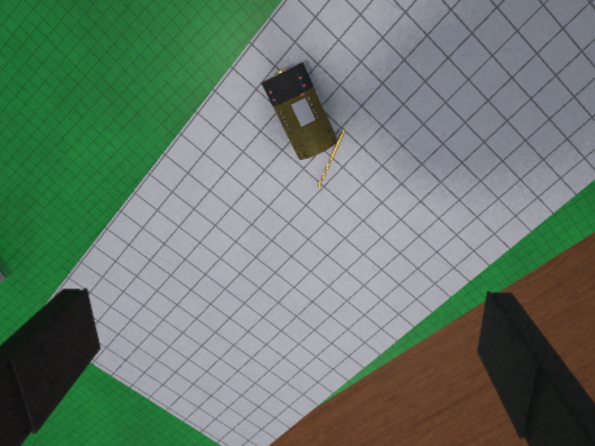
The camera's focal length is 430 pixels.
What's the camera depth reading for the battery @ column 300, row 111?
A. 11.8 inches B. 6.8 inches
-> A
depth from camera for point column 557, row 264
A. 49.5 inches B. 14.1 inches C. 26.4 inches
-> A
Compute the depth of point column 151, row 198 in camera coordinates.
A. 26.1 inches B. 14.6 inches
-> B
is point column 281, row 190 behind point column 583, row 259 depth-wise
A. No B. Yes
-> A
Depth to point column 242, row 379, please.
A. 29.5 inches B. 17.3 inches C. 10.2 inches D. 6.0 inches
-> B
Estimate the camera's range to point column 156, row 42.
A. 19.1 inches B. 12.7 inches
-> B
